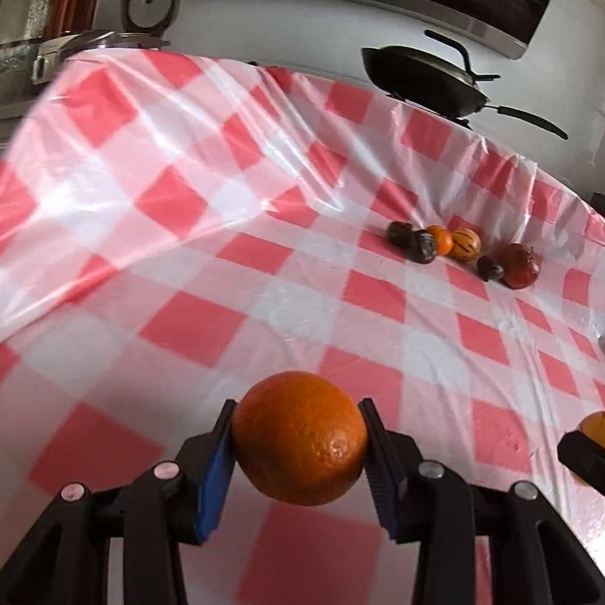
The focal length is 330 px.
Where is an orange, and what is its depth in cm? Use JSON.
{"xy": [300, 434], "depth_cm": 8.8}
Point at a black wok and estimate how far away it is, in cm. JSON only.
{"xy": [409, 74], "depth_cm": 48.5}
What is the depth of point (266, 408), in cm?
9.2
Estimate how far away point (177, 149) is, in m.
0.24
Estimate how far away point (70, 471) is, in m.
0.12
